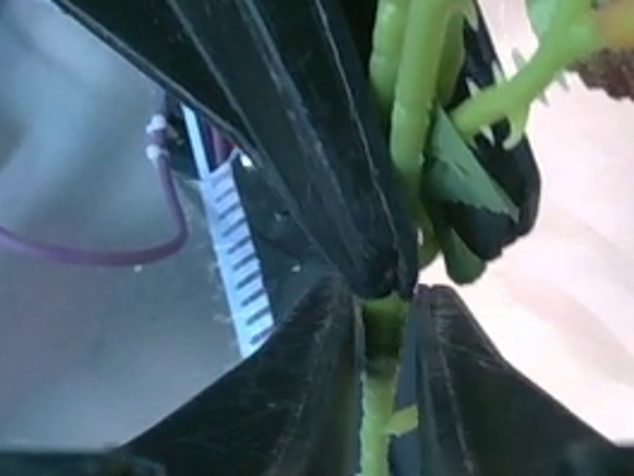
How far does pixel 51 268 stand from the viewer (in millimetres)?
621

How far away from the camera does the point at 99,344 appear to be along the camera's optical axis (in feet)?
1.89

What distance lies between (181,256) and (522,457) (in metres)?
0.48

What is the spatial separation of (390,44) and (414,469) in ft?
1.12

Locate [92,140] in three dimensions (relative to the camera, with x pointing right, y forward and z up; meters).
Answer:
(-0.146, 0.631, 0.064)

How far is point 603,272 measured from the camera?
1.251 feet

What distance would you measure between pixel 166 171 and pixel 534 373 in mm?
268

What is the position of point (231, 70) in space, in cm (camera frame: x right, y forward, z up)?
(-1.1, 12.1, 2.1)

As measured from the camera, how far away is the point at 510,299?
1.329ft

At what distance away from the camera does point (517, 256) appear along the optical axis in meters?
0.41

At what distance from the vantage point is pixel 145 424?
536 mm

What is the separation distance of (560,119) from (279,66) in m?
0.33

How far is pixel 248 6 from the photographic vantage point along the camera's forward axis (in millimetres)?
104

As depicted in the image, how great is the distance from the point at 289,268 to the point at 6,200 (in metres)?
0.28

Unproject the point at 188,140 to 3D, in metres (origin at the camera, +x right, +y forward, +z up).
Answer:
(-0.076, 0.570, 0.059)

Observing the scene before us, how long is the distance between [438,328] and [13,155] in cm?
61.9

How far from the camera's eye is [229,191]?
0.54m

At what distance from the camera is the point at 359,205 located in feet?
0.33
